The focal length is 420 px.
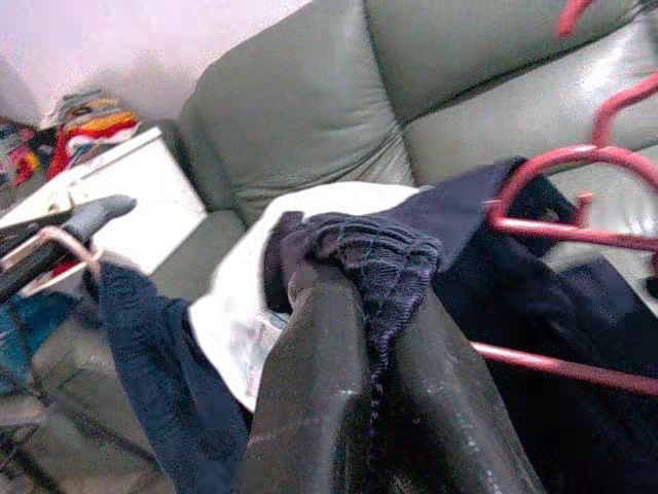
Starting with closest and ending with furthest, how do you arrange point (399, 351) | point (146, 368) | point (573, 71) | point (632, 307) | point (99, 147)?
point (399, 351), point (632, 307), point (146, 368), point (573, 71), point (99, 147)

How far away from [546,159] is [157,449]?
32.0cm

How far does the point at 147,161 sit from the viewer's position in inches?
38.77

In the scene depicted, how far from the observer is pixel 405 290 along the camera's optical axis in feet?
0.227

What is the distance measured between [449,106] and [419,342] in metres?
0.947

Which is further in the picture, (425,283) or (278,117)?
(278,117)

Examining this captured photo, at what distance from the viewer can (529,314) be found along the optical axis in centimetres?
21.1

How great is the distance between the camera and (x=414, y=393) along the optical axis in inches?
2.27

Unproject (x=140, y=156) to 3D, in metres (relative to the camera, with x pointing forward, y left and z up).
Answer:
(0.970, 0.456, 0.211)

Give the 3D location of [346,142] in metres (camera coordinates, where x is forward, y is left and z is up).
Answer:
(0.944, -0.029, 0.237)

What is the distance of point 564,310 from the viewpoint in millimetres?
202

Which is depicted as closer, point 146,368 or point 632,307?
point 632,307

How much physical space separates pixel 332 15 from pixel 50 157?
3.101ft

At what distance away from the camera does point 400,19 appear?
0.881m

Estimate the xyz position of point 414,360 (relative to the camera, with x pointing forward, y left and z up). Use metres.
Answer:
(0.061, -0.012, -0.017)

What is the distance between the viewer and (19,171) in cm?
125.3

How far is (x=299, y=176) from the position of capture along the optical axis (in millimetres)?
970

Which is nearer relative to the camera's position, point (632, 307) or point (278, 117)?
point (632, 307)

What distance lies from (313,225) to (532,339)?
0.173 metres

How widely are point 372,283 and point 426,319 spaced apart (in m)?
0.011

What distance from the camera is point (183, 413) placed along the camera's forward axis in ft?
1.021

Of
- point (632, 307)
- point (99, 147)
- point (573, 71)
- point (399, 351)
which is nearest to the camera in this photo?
point (399, 351)
